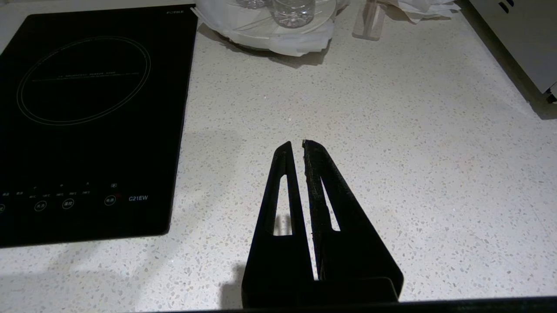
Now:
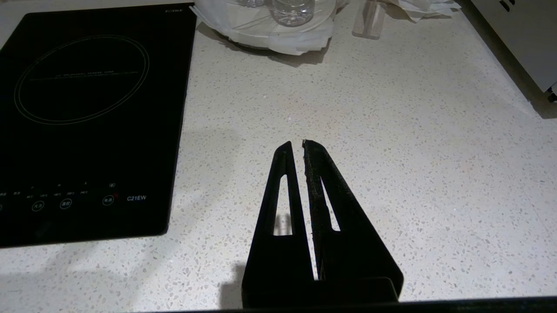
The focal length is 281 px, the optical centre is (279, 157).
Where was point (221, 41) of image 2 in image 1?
[222, 43]
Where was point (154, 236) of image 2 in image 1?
[156, 236]
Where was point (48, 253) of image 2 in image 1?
[51, 253]
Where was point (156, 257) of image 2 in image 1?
[158, 257]
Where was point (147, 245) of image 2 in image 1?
[148, 245]
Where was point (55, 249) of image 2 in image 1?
[57, 249]
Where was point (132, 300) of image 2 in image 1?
[134, 299]
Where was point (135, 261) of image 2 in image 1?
[137, 261]
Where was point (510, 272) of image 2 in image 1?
[508, 272]
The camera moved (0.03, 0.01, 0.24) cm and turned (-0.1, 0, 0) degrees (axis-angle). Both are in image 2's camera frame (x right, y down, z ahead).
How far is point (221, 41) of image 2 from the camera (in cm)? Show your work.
Same point in image 1: (222, 43)
Lens distortion: small
Corrected for the turn = (222, 43) rotated by (0.1, 0, 0) degrees = (222, 42)
Parallax in x = 222 - 221 = 1 px, too small to triangulate
Depth ≈ 44.8 cm
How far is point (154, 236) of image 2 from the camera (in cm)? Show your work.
Same point in image 1: (156, 236)
Lens distortion: small
Corrected for the turn = (156, 236) rotated by (0.1, 0, 0) degrees = (156, 235)
Parallax in x = 156 - 154 = 2 px, too small to triangulate
Depth ≈ 28.7 cm
